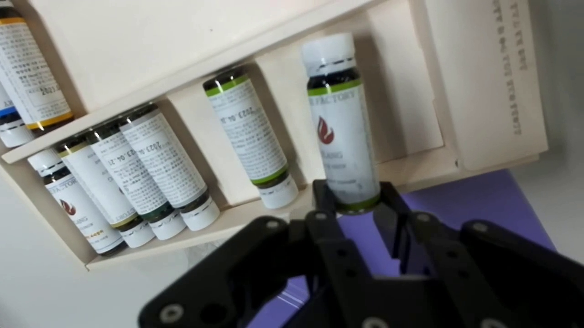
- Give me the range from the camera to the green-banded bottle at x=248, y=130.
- 0.170 m.
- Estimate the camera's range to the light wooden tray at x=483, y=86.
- 0.141 m.
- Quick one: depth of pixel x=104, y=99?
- 0.201 m.
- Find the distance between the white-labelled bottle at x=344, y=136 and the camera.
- 0.144 m.
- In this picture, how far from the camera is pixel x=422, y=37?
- 0.152 m.
